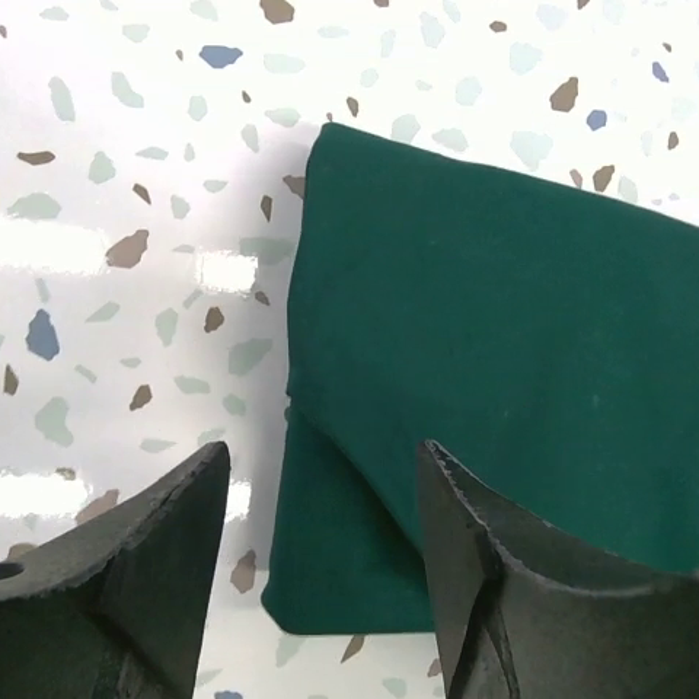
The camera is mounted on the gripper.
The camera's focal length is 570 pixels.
Forward gap along the tool axis between gripper tips and the dark green cloth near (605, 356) (millimetres)? Leave out the unit.
84
Relative to the gripper, how far over to the left or right is the dark green cloth (millimetres)? Leave out the unit. Positive means right.
+119
